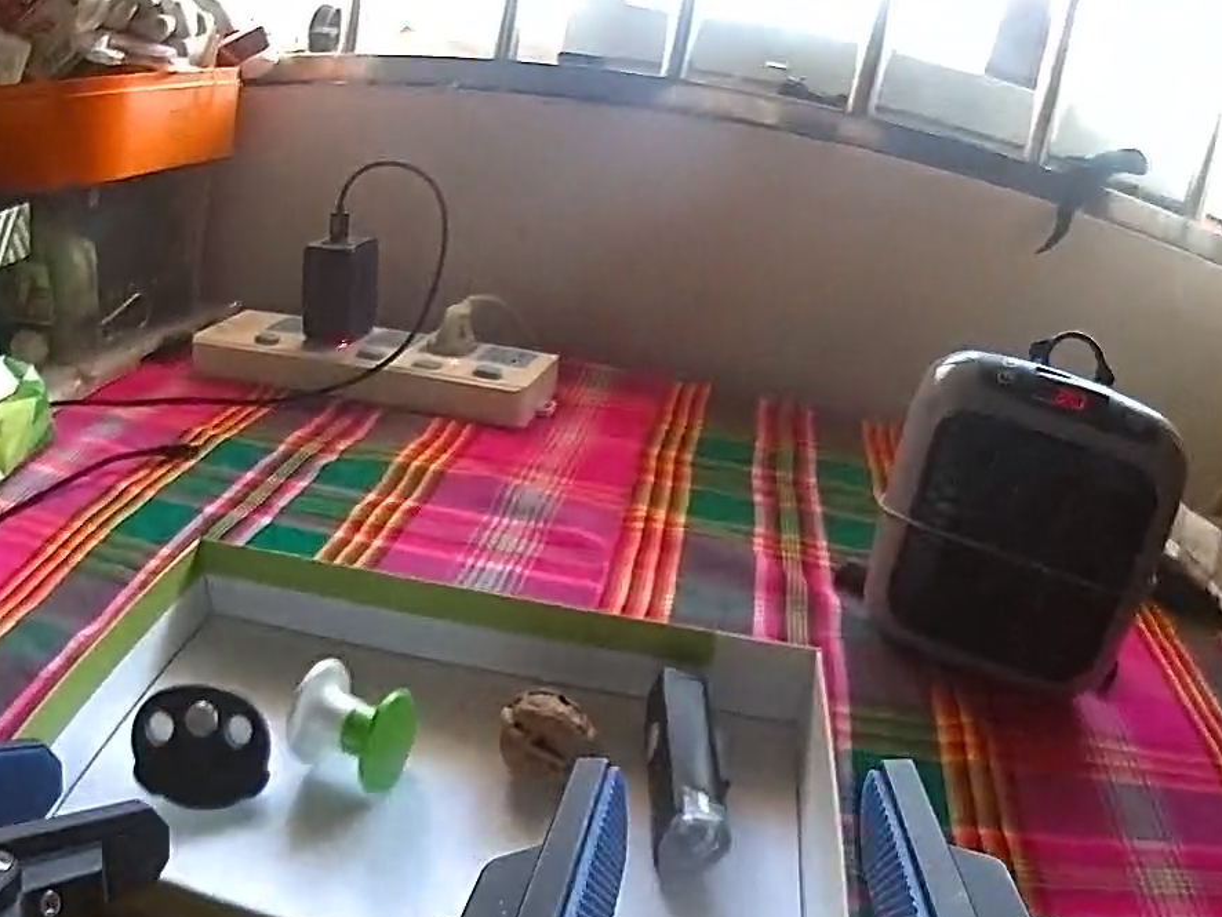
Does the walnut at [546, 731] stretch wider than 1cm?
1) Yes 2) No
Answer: 1
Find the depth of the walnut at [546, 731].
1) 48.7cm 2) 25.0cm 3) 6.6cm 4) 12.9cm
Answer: 2
